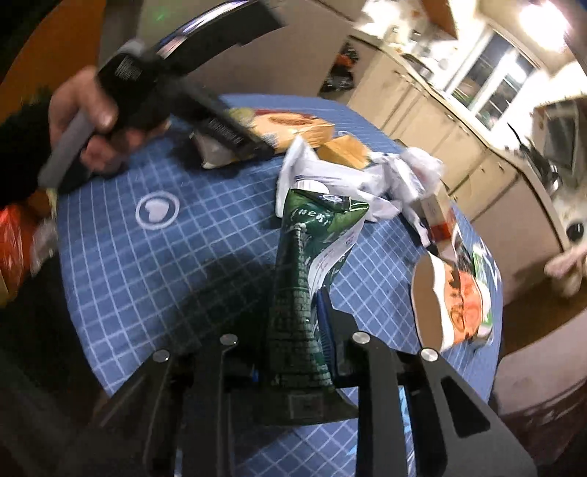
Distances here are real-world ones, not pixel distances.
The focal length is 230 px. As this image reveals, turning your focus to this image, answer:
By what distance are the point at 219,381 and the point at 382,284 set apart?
164 millimetres

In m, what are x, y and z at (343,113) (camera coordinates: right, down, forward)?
(0.104, -0.281, 0.427)

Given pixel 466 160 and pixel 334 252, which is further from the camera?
pixel 466 160

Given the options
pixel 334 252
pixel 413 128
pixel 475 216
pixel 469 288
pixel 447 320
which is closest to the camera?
pixel 334 252

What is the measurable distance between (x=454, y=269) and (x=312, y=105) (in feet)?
1.26

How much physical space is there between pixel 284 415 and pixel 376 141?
0.46 metres

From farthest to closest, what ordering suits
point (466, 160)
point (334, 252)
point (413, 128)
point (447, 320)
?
point (413, 128)
point (466, 160)
point (447, 320)
point (334, 252)

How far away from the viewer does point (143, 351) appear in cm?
9.4

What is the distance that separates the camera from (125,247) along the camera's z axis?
121mm

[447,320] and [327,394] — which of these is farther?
[447,320]

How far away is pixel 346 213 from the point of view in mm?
118

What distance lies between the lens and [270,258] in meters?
0.16

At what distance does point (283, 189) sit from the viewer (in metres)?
0.19

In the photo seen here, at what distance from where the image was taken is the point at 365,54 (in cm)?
74.1

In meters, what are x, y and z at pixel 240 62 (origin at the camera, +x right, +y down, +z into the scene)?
(-0.124, -0.406, 0.377)

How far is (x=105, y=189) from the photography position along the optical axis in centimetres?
13.5

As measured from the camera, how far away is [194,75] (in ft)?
1.10

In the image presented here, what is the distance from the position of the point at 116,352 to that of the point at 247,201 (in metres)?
0.15

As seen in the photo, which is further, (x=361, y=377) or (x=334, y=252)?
(x=334, y=252)

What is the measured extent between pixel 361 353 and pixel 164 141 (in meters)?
0.24

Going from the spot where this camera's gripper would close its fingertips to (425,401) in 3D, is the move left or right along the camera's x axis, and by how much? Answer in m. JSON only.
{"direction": "right", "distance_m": 0.040}

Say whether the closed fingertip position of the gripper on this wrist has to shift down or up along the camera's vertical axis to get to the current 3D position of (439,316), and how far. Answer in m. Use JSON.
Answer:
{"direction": "down", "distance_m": 0.027}

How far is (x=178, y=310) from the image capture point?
4.57 inches

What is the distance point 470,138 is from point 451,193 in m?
0.66

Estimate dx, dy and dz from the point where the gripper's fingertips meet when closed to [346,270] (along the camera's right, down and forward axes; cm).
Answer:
(4.1, -1.3, 5.1)

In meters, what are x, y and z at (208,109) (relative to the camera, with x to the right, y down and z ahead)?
(-0.057, -0.086, 0.120)

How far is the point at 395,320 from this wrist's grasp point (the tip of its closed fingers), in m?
0.10
